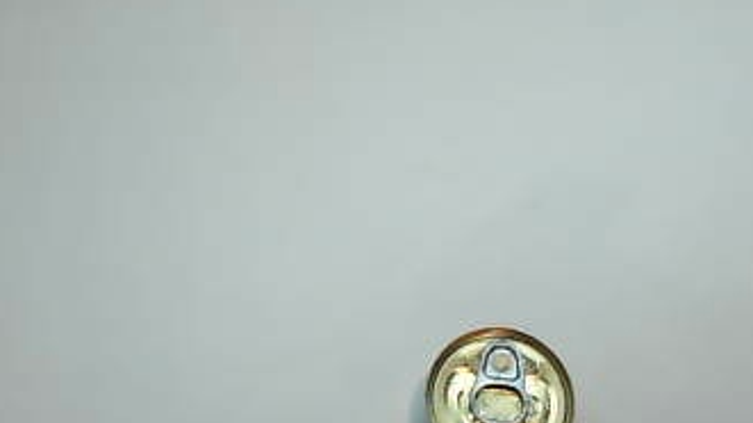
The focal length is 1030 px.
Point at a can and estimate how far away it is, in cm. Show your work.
Position in the image: (501, 392)
Opposite edges: (426, 413), (572, 413)
Apparent span = 572 - 426 = 146 px
True span ≈ 4.8 cm
Depth = focal length × true span / apparent span = 1030 × 4.8 / 146 = 33.9 cm
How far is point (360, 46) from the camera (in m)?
0.519
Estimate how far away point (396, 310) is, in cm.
43.6
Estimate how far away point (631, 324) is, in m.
0.432
